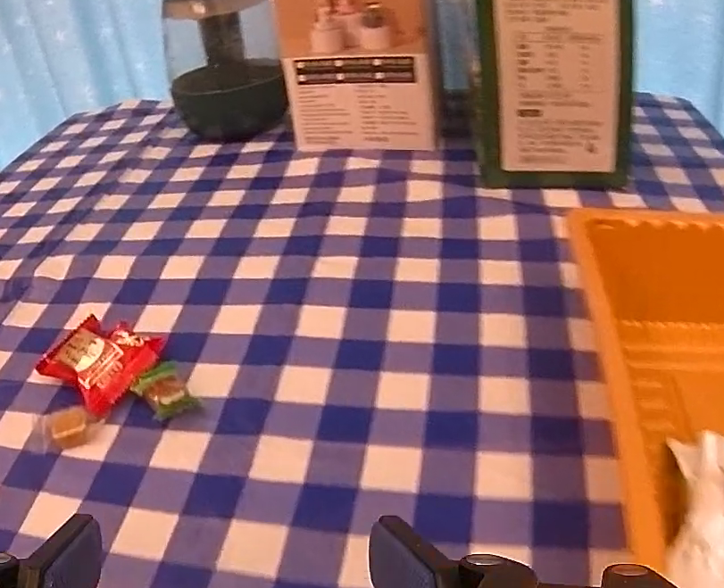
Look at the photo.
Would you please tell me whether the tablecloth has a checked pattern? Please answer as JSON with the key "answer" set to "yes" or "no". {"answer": "yes"}
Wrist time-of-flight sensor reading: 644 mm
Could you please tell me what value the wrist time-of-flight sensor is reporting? It reports 644 mm.
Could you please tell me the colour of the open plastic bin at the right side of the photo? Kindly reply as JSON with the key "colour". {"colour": "orange"}
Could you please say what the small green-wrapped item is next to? The small green-wrapped item is next to the red-wrapped snack on the tablecloth.
What's the distance from my viewpoint to the spot near (712, 536)? Report lengths in inches. Around 9.4 inches.
How far is the surface at (62, 559) from me, looking through this camera? Report lengths in inches. Close to 3.6 inches.
